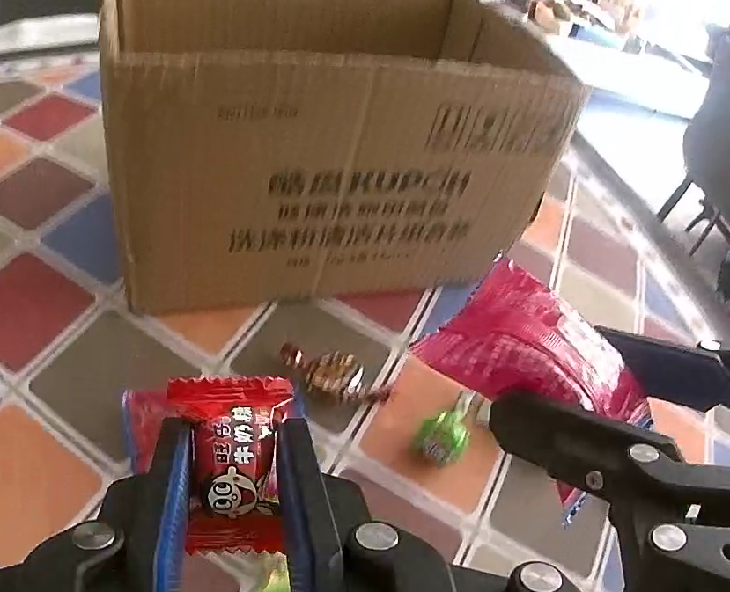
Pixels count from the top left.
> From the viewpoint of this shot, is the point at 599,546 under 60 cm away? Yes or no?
Yes
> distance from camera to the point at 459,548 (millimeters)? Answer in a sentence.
The estimated depth of the point at 459,548 from the camera is 232 mm.
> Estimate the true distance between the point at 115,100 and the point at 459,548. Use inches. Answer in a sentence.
Taking depth into account, the point at 115,100 and the point at 459,548 are 9.5 in apart.
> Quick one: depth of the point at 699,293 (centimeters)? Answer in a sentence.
Measured from the camera, the point at 699,293 is 42.0 cm away.
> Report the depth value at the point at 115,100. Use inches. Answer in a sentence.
The z-distance from the camera to the point at 115,100 is 6.8 in.
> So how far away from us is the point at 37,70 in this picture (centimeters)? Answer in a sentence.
Relative to the camera, the point at 37,70 sits at a depth of 43.4 cm.
